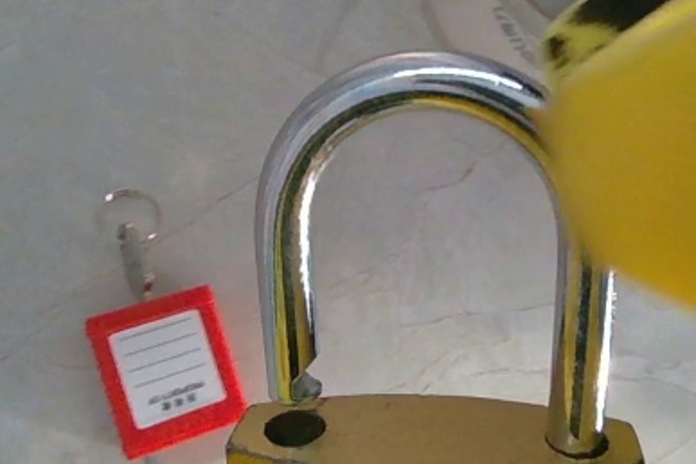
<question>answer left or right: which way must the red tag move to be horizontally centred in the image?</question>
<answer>right</answer>
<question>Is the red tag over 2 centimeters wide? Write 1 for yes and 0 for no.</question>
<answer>1</answer>
